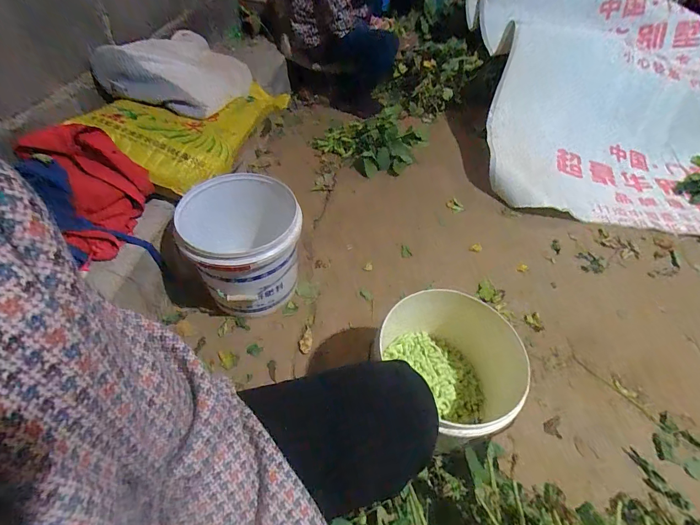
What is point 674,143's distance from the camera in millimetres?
1340

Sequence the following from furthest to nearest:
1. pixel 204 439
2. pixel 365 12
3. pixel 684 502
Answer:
pixel 365 12 > pixel 684 502 > pixel 204 439

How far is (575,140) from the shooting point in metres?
1.309

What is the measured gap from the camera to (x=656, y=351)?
839 mm

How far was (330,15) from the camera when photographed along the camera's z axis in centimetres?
128.3

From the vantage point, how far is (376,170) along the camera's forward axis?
1.264 m

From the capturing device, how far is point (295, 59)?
1.533 metres

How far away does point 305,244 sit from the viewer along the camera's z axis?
102.2 centimetres

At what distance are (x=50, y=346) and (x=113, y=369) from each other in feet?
0.202

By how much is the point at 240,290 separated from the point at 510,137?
3.533 ft

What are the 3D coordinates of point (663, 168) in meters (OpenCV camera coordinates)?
(1.201, -0.360, 1.334)

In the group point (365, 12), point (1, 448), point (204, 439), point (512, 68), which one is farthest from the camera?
point (365, 12)

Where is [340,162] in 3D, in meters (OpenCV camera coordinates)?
(-0.035, -0.365, 1.280)

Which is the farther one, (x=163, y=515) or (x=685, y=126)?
(x=685, y=126)

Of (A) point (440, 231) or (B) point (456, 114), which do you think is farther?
(B) point (456, 114)

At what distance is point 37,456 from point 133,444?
0.094 metres

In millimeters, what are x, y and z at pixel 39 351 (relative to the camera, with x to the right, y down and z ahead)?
(-129, 37, 144)

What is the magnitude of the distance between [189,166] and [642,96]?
5.358 ft

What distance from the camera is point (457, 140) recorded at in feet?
4.437

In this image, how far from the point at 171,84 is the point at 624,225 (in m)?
1.361

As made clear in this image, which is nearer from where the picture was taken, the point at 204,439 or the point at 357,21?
the point at 204,439

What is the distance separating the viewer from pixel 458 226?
107.8 cm

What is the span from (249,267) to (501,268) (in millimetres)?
693
